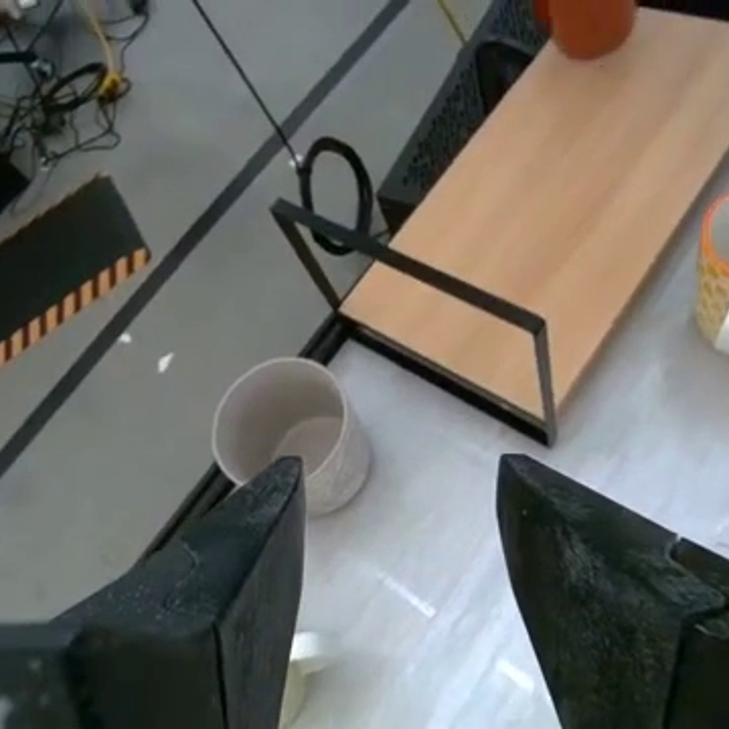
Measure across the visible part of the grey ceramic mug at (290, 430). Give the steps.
Actual size ≈ 12.3 cm
Edges: (219, 401), (371, 463)
Apparent size = √((371 − 219)² + (463 − 401)²) = 164 px
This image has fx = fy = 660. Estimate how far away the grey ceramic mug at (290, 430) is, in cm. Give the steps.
Distance from the camera = focal length × actual size ÷ apparent size = 660 × 12.3 ÷ 164 = 49.5 cm
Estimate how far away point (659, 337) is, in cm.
50.6
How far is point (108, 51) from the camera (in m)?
2.518
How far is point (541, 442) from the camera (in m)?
0.496
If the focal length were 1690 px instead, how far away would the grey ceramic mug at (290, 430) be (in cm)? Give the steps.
Distance from the camera = focal length × actual size ÷ apparent size = 1690 × 12.3 ÷ 164 = 126.8 cm
